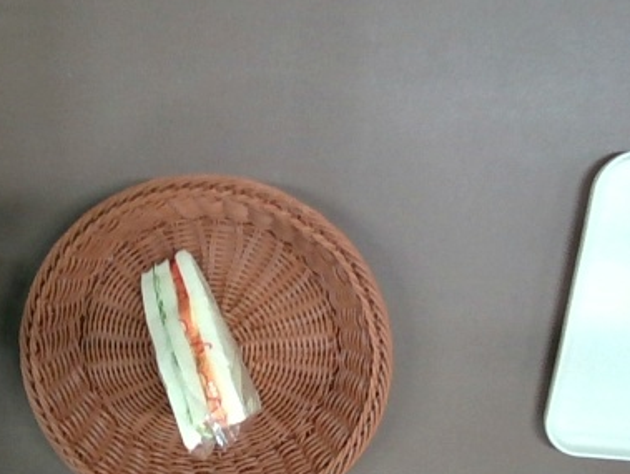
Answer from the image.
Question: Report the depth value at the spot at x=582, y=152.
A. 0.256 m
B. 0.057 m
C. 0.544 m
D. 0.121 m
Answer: C

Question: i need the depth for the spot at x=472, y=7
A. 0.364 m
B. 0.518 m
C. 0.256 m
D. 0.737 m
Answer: B

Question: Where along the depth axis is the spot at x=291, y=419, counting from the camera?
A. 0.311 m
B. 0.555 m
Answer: B

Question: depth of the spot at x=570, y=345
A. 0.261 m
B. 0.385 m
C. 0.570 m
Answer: C

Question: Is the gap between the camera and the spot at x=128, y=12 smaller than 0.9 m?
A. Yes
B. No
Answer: A

